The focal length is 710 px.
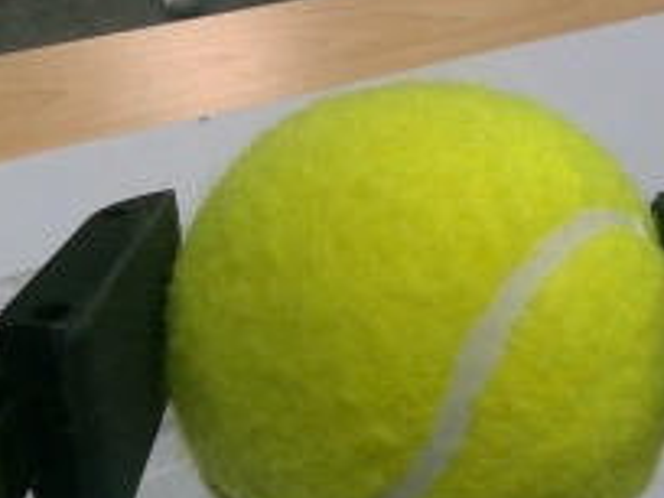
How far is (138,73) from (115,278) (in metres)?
0.328

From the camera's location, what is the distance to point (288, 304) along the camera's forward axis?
0.081m

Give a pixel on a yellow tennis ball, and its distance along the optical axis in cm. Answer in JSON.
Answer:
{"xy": [428, 336], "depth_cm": 7.5}

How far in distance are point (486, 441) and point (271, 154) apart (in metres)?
0.044

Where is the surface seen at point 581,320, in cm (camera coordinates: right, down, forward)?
(2.8, 0.8, 7.7)

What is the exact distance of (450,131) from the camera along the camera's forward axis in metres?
0.086

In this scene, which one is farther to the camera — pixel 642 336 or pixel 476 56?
pixel 476 56

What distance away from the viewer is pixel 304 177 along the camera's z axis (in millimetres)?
85

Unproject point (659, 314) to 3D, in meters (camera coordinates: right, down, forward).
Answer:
(0.040, 0.008, 0.085)

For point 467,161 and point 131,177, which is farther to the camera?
point 131,177

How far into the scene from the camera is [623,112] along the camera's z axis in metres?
0.352

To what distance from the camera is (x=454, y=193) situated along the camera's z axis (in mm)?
80

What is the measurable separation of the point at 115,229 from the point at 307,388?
37 millimetres

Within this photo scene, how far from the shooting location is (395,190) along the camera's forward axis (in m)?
0.080

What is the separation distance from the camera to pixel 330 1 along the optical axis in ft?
1.443

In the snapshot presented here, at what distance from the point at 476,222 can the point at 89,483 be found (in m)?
0.053

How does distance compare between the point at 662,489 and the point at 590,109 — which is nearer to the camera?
the point at 662,489

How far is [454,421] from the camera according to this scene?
0.075 m
